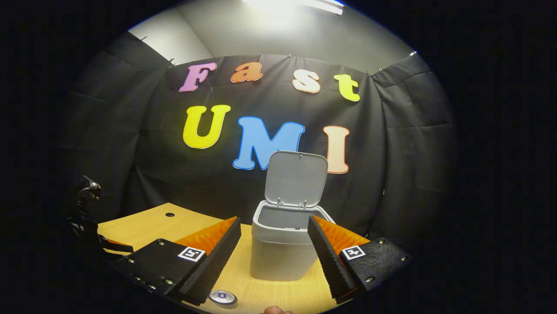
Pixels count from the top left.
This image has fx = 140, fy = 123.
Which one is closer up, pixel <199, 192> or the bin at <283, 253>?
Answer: The bin at <283, 253>.
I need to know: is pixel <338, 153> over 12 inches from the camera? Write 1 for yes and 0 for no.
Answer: 1
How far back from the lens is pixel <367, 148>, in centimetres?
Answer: 70.6 centimetres.
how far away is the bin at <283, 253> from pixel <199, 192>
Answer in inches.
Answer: 24.6 inches.
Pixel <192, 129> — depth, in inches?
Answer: 27.1 inches.
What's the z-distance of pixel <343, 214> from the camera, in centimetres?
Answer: 70.8 centimetres.
